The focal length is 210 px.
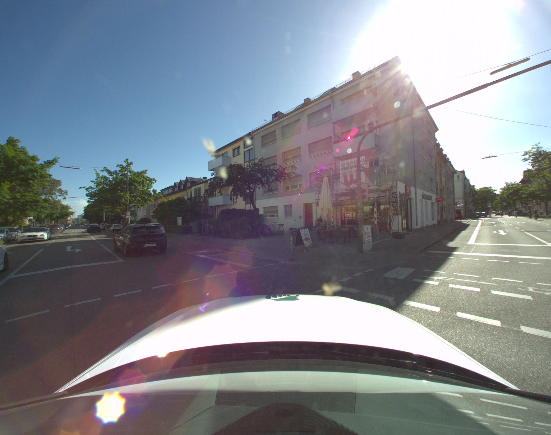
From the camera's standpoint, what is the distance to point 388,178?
48.6ft

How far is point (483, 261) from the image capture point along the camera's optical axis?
718 centimetres

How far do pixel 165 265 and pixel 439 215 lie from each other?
3023 centimetres

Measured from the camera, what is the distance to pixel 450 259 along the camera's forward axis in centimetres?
764

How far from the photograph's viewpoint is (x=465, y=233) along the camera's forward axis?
692 inches

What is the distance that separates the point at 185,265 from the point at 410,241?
1212cm

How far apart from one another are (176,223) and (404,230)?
90.9ft

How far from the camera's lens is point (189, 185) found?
1676 inches

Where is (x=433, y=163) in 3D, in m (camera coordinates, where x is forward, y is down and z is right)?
(25.45, -6.38, 19.08)

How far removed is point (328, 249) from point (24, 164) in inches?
1022

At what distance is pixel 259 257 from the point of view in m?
9.01

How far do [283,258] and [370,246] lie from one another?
4506 mm

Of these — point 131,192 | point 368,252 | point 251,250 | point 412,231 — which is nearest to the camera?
point 368,252

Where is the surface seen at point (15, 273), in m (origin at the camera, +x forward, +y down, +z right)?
(7.07, 1.95, -9.05)

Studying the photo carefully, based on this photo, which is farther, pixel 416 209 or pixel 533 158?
pixel 533 158

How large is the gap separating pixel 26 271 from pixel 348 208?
1908 cm

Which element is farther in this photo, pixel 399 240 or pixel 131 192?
pixel 131 192

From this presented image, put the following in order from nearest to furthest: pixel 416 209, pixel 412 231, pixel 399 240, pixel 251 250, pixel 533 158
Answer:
pixel 251 250
pixel 399 240
pixel 412 231
pixel 416 209
pixel 533 158

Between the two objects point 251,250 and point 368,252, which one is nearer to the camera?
point 368,252

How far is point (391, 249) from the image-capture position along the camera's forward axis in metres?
10.2

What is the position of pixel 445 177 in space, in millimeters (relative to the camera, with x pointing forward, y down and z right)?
(33120, -6213, 26732)

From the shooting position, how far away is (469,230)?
2032 centimetres

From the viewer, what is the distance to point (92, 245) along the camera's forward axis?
50.3 feet
